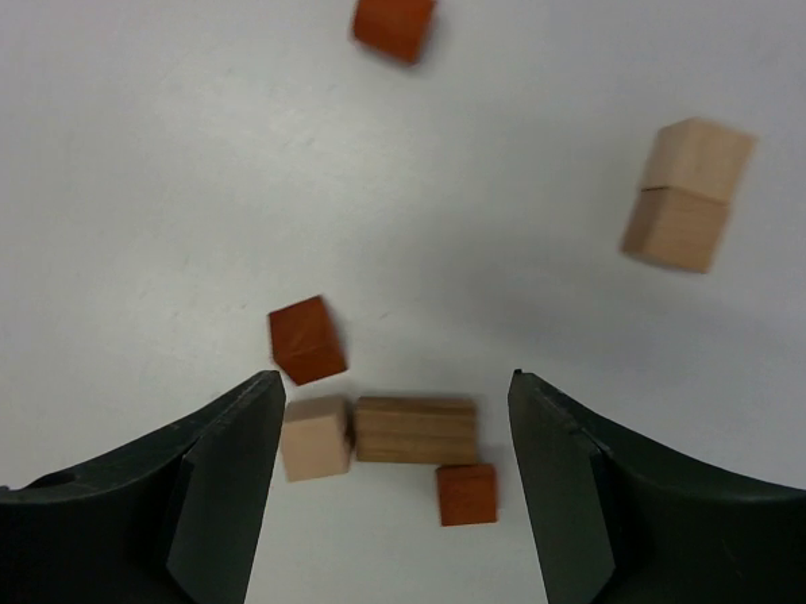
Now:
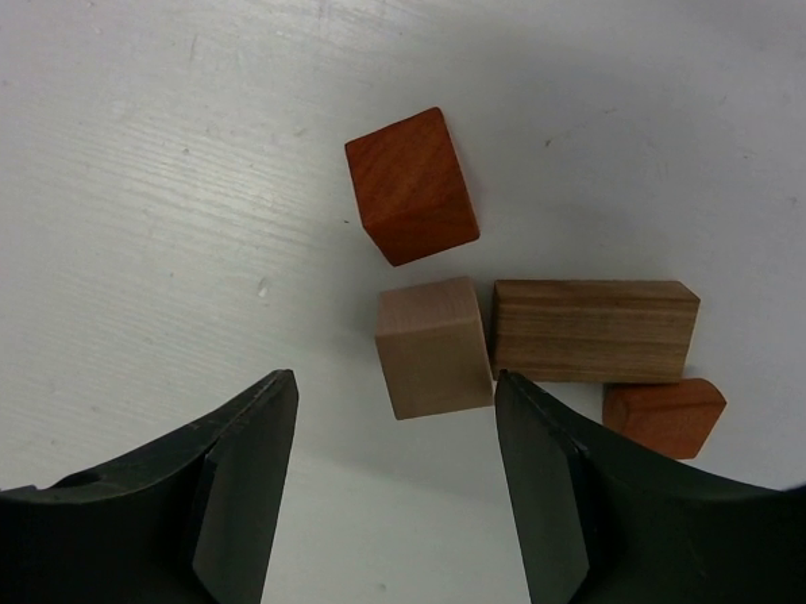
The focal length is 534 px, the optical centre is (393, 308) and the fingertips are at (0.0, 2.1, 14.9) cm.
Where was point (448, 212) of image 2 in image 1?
[323, 354]
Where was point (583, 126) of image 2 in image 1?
[402, 307]
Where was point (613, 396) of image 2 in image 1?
[436, 474]
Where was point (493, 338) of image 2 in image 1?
[353, 432]
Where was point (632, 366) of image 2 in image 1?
[442, 452]
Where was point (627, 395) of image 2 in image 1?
[441, 472]
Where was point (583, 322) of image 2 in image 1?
[409, 422]
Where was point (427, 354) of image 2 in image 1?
[305, 438]
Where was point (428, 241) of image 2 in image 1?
[314, 371]
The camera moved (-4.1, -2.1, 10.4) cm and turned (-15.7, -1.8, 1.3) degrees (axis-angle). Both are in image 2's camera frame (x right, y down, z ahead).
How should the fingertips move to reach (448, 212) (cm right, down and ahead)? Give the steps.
Match in image 1: (323, 354)
Lens distortion: small
Corrected for the turn = (323, 354) rotated by (15.7, 1.8, -1.3) degrees = (339, 208)
Parallax in x = 339 - 448 = -109 px
Pixels from centre = 339 - 393 = -54 px
Depth = (focal length * move right - pixels from centre * move ahead) / parallax = (534 * (-4.1) - (-54) * 10.4) / (-109) = (-2189.4 - (-561.6)) / (-109) = -1627.8 / (-109) = 14.9 cm
Right of the camera = (x - centre x) * depth / focal length = (448 - 393) * 14.9 / 534 = 1.5 cm
Down from the camera = (y - centre y) * depth / focal length = (212 - 308) * 14.9 / 534 = -2.7 cm
Offset = (right, down, depth) - fingertips = (1.5, -2.7, 14.9) - (0.0, 2.1, 14.9) = (1.5, -4.8, 0.0) cm
Between the fingers? no
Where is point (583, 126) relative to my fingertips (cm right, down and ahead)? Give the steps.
Match in image 1: (402, 307)
Lens distortion: small
Corrected for the turn = (402, 307) rotated by (15.7, 1.8, -1.3) degrees = (418, 156)
Parallax in x = 418 - 583 = -165 px
Pixels from centre = 418 - 393 = 25 px
Depth = (focal length * move right - pixels from centre * move ahead) / parallax = (534 * (-4.1) - 25 * 10.4) / (-165) = (-2189.4 - 260) / (-165) = -2449.4 / (-165) = 14.8 cm
Right of the camera = (x - centre x) * depth / focal length = (583 - 393) * 14.8 / 534 = 5.3 cm
Down from the camera = (y - centre y) * depth / focal length = (126 - 308) * 14.8 / 534 = -5.0 cm
Offset = (right, down, depth) - fingertips = (5.3, -5.0, 14.8) - (0.0, 2.1, 14.9) = (5.3, -7.1, -0.1) cm
Between the fingers? no
